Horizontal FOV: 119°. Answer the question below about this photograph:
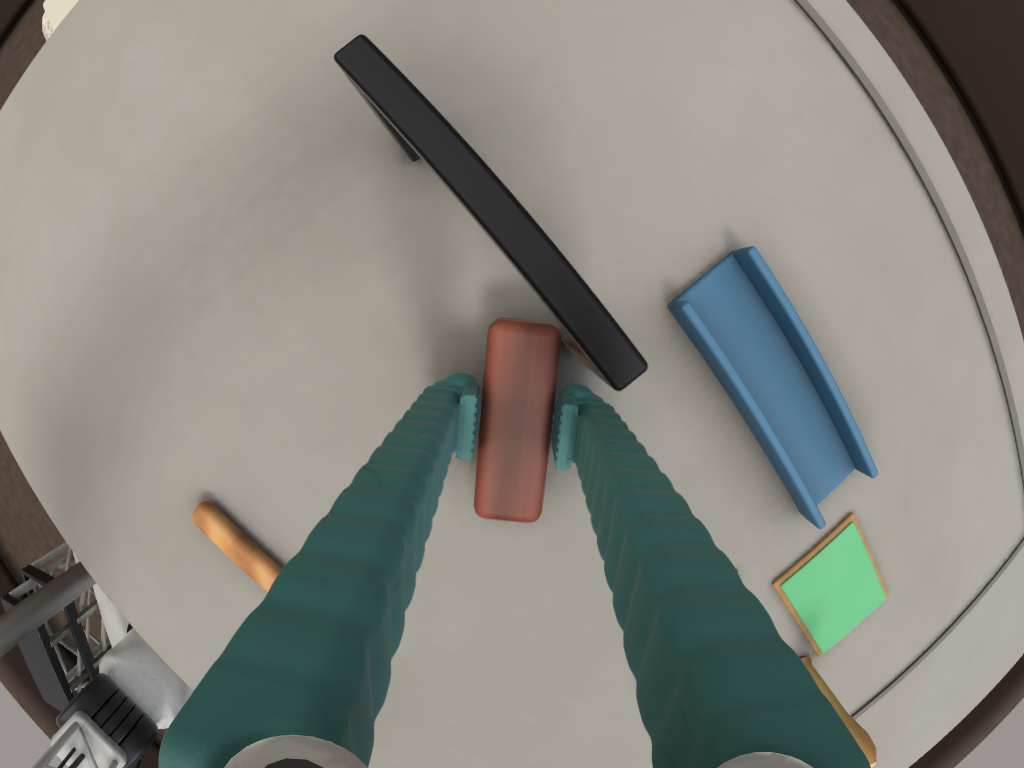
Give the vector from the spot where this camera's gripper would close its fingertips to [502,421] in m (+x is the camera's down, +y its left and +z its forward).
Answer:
(0.001, 0.008, -0.005)

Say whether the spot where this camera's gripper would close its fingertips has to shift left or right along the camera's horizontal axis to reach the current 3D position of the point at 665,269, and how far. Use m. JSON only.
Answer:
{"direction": "right", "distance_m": 0.107}

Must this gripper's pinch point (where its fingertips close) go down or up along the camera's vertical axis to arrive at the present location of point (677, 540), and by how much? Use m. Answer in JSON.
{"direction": "down", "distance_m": 0.019}

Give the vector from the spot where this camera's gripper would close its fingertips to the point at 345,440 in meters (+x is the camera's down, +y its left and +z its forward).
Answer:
(0.021, 0.127, 0.051)

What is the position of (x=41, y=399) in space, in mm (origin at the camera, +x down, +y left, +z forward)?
(16, 494, 350)

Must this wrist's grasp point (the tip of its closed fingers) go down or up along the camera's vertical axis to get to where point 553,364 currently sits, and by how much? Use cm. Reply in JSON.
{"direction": "up", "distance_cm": 3.3}

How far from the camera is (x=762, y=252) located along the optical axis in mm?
330

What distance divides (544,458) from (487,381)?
0.195 feet

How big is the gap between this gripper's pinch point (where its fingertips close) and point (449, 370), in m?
0.07

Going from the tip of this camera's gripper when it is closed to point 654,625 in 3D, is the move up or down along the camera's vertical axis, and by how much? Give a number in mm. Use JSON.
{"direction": "down", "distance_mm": 30}

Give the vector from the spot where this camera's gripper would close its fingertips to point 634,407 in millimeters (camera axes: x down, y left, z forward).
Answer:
(-5, -86, 47)

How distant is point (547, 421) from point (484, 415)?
3.8 centimetres

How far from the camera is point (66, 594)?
548 millimetres

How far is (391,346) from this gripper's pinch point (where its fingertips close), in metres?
0.11

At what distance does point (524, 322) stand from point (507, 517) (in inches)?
4.90

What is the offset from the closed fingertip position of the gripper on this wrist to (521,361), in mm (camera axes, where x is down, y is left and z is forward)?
(-35, -3, -13)

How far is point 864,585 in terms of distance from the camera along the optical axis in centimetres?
37.0

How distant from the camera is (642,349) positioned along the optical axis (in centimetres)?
34.2

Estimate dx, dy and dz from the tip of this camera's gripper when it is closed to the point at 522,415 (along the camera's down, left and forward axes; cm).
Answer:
(-0.3, -0.4, -0.7)

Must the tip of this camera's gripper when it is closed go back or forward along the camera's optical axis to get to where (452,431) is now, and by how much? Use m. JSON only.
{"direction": "back", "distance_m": 0.061}
